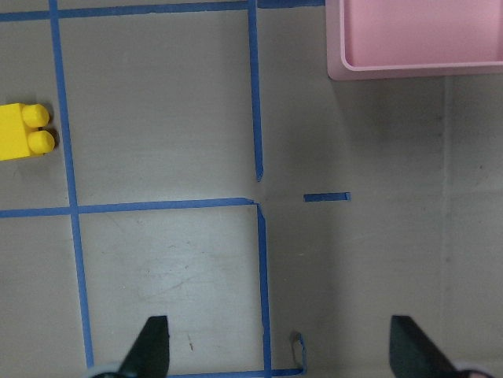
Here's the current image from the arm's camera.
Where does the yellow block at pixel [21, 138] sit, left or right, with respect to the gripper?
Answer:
left
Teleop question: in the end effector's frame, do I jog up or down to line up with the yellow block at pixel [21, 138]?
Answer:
up
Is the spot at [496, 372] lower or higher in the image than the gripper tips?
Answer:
lower
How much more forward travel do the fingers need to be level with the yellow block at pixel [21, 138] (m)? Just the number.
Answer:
0.279
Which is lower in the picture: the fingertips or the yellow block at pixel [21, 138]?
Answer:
the fingertips
